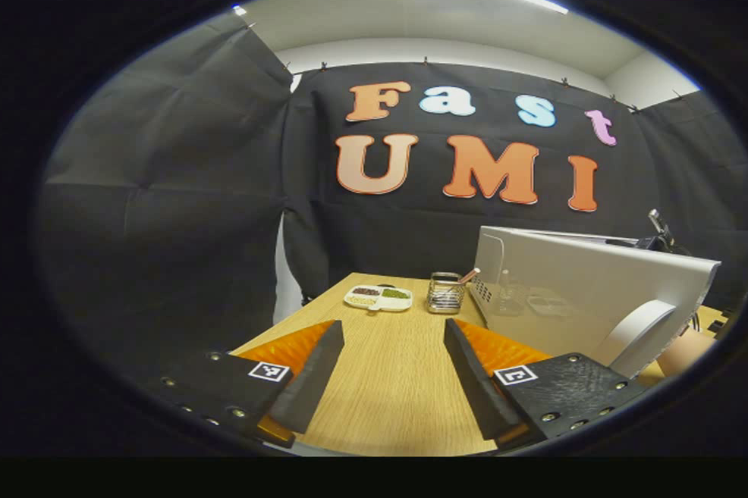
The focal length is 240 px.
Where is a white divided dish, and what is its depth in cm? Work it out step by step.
Pixel: (378, 297)
Opposite edges: (344, 296), (413, 299)
Apparent size = sqrt((413 - 344)^2 + (299 - 296)^2) = 69 px
Real size ≈ 17.7 cm
Depth = focal length * real size / apparent size = 240 * 17.7 / 69 = 61.6 cm
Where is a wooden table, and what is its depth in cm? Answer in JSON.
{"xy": [391, 399], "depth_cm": 22.6}
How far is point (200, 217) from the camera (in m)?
0.56
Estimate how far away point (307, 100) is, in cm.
99.0
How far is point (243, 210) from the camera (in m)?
0.75
